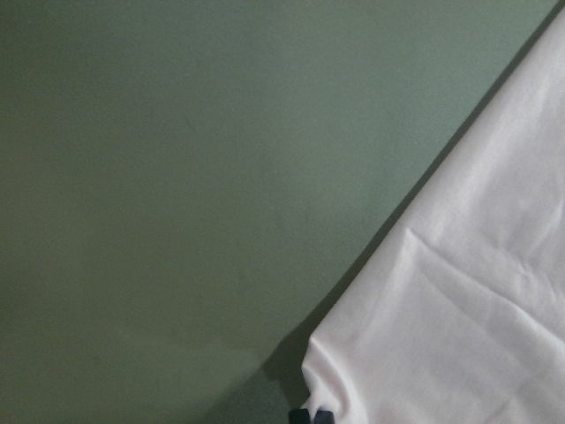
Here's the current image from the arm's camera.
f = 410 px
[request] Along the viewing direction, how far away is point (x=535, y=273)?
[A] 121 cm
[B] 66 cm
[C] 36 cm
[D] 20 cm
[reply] D
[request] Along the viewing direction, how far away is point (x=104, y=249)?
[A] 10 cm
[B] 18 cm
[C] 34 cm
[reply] B
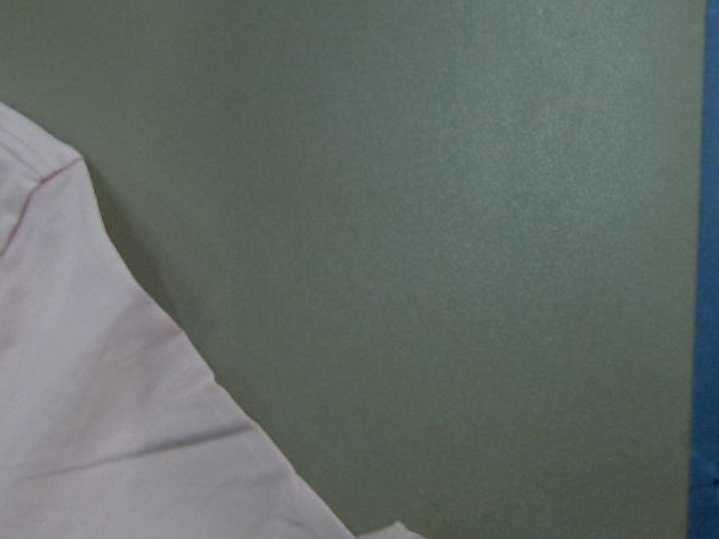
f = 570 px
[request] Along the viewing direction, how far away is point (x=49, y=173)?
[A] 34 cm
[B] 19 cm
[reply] B
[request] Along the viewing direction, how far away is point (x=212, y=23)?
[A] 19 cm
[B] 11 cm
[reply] A
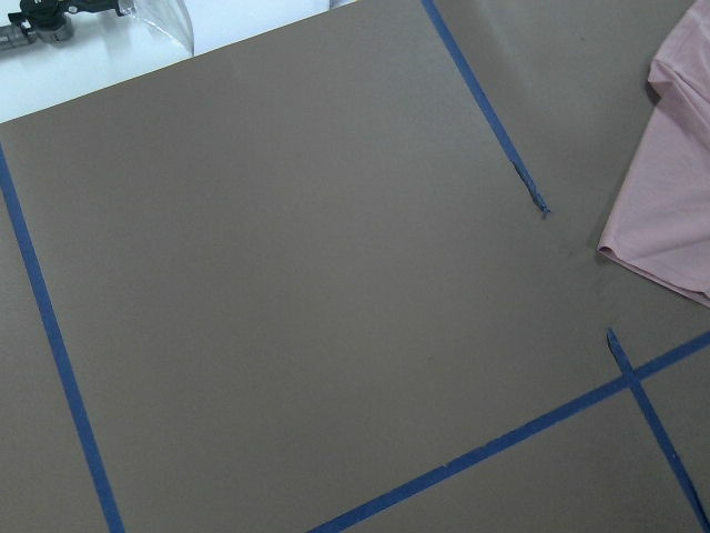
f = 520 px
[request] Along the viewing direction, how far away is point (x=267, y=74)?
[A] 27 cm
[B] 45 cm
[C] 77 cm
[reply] B
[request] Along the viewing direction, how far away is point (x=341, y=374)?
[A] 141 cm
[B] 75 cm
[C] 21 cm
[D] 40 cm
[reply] D
